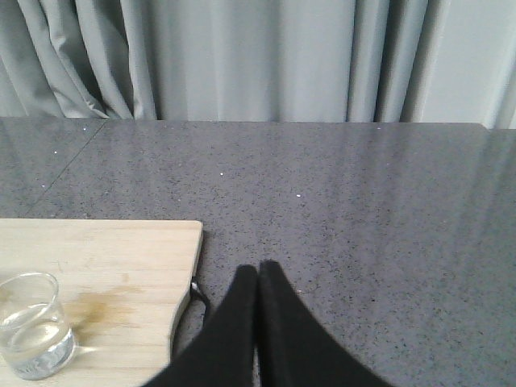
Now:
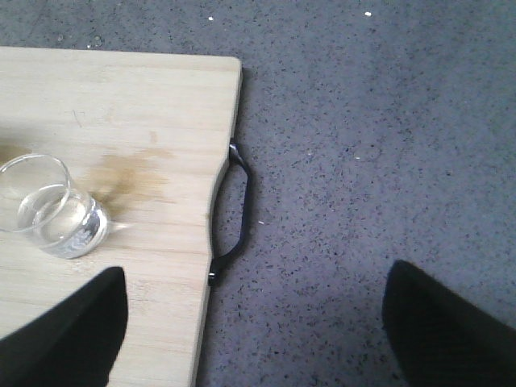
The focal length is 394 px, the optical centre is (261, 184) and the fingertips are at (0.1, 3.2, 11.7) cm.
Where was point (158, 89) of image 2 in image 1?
[133, 243]
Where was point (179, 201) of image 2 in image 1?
[143, 325]
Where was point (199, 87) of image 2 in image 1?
[168, 240]
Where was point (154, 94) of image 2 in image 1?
[129, 247]
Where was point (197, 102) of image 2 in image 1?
[165, 251]
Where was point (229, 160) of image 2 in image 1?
[190, 294]
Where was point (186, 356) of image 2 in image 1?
out of view
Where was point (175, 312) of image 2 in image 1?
out of view
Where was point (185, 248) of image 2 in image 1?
[147, 365]
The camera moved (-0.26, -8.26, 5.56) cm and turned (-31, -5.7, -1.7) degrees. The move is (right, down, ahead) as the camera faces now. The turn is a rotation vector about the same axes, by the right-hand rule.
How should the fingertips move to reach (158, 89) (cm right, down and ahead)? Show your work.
Same point in image 1: (133, 243)
Lens distortion: small
With the camera's turn undone = (133, 243) rotated by (31, 5.7, 1.7) degrees = (170, 19)
Shift in y = 19 - 89 = -70 px
Pixels from centre = 19 - 184 = -165 px
Depth = (focal length * move down - pixels from centre * move ahead) / shift = (394 * (-8.26) - (-165) * 5.56) / (-70) = (-3254.44 - (-917.4)) / (-70) = -2337.04 / (-70) = 33.4 cm
Right of the camera = (x - centre x) * depth / focal length = (158 - 261) * 33.4 / 394 = -8.7 cm
Down from the camera = (y - centre y) * depth / focal length = (89 - 184) * 33.4 / 394 = -8.1 cm
From the fingertips = (right, down, depth) - fingertips = (-8.7, -8.1, 33.4) - (0.1, 3.2, 11.7) = (-8.8, -11.3, 21.7) cm
Between the fingers? no
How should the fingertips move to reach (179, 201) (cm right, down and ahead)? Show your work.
Same point in image 1: (143, 325)
Lens distortion: small
With the camera's turn undone = (143, 325) rotated by (31, 5.7, 1.7) degrees = (188, 102)
Shift in y = 102 - 201 = -99 px
Pixels from centre = 102 - 184 = -82 px
Depth = (focal length * move down - pixels from centre * move ahead) / shift = (394 * (-8.26) - (-82) * 5.56) / (-99) = (-3254.44 - (-455.92)) / (-99) = -2798.52 / (-99) = 28.3 cm
Right of the camera = (x - centre x) * depth / focal length = (179 - 261) * 28.3 / 394 = -5.9 cm
Down from the camera = (y - centre y) * depth / focal length = (201 - 184) * 28.3 / 394 = 1.2 cm
From the fingertips = (right, down, depth) - fingertips = (-5.9, 1.2, 28.3) - (0.1, 3.2, 11.7) = (-6.0, -2.0, 16.6) cm
Between the fingers? no
